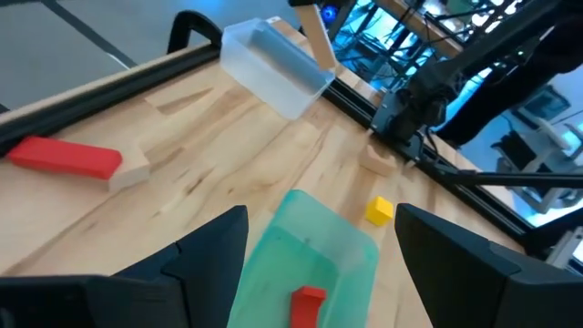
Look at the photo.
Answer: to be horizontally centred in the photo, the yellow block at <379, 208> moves left.
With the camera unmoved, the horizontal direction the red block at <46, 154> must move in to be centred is right.
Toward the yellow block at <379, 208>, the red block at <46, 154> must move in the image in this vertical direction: down.
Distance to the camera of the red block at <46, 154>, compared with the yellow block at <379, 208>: closer.
